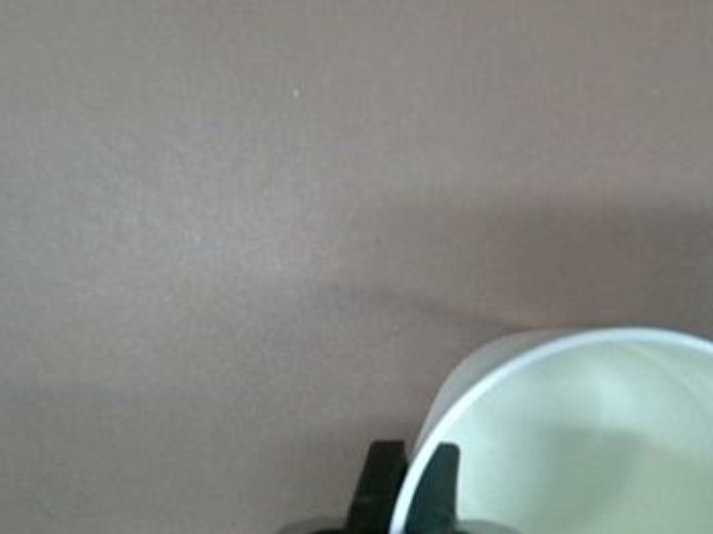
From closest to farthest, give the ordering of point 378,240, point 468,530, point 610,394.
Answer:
point 468,530, point 610,394, point 378,240

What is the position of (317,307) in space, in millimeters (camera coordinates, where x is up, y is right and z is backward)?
(-11, -10, -222)

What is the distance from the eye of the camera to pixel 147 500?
230 mm

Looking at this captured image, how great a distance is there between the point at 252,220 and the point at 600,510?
12.0 cm

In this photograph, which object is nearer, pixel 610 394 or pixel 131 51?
pixel 610 394

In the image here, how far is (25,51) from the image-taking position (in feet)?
0.76

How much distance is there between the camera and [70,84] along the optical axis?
0.23 meters

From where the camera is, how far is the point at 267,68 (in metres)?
0.22

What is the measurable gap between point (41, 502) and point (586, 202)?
172mm

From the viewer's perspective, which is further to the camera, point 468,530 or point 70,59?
point 70,59

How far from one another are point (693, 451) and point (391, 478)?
7.4 cm

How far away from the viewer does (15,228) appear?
234 millimetres

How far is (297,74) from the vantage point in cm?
22.1

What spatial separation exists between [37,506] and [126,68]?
12.5 centimetres

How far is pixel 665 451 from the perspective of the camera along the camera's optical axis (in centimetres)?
18.3

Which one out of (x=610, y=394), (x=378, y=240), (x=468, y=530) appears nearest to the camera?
(x=468, y=530)

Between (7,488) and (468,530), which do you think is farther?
(7,488)

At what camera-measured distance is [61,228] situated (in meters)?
0.23

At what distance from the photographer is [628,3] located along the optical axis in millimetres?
207

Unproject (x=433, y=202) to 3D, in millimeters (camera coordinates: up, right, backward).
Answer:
(18, 22, -216)

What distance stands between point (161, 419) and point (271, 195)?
6.9 cm

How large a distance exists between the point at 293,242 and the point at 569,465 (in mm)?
95

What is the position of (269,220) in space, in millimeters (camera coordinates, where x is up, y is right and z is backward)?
(13, -24, -223)
